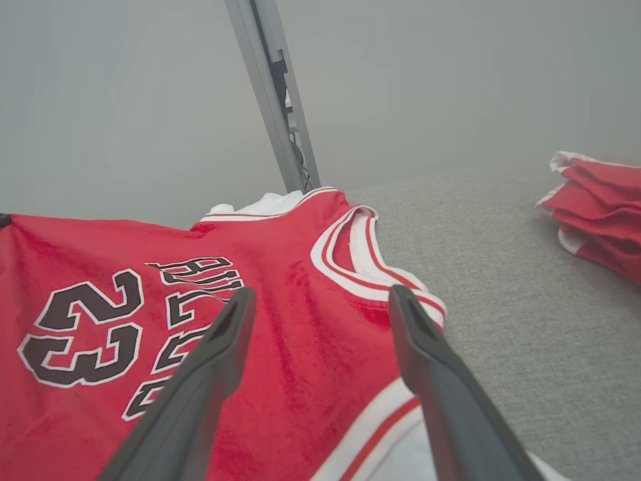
what's the real distance the spot at pixel (338, 149) to the garment at pixel (124, 347)
[centimetres] A rough figure will do. Tell me briefly.
Answer:
~53 cm
Work out how far the garment at pixel (124, 347) is from the camera's viewpoint. [centimetres] A rough figure will do. Tell me briefly.
Answer:
Close to 20 cm.
At what distance from the camera does the spot at pixel (523, 413) appear? [centimetres] A rough figure will do. Tell me briefly.
Answer:
The camera is 13 cm from the spot at pixel (523, 413).
i need the depth for the spot at pixel (338, 149)
[centimetres] A rough figure will do. Tell me briefly.
Answer:
Roughly 65 cm.
Where along the depth axis is the spot at pixel (15, 121), counting from the camera? [centimetres] A rough figure will do. Tell me briefly.
Answer:
It's about 60 cm away.
how far apart the spot at pixel (523, 413) and the spot at pixel (414, 236)
[centimetres] A rough figure will do. Tell me briefly.
Answer:
Approximately 15 cm.
Camera distance of the spot at pixel (19, 246)? [centimetres] A rough figure will do. Tell me briefly.
Answer:
About 27 cm.
